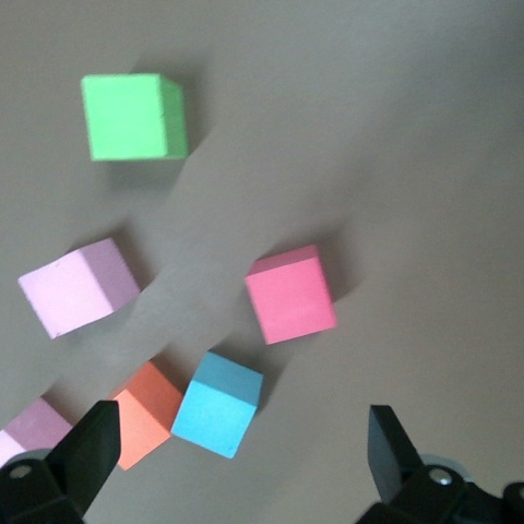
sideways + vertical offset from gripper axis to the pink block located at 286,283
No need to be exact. 22 mm to the right and 34 mm up
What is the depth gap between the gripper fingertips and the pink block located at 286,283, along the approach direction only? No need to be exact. 177 mm
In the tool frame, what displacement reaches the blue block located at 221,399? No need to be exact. 34 mm to the left, 69 mm down and 195 mm forward
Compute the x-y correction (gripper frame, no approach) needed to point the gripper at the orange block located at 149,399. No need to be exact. 104 mm to the left and 81 mm down
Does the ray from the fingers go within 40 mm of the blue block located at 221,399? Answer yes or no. no
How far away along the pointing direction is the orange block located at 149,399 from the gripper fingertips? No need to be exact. 222 mm
